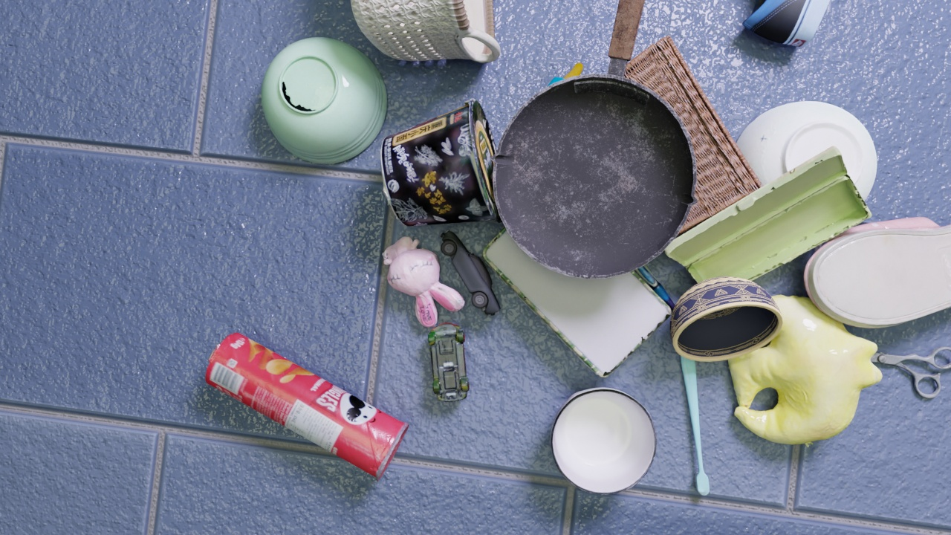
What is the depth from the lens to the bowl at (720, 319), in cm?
73.4
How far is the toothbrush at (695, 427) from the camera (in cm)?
78.6
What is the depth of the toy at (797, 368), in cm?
75.4
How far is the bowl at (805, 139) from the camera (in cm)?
75.5
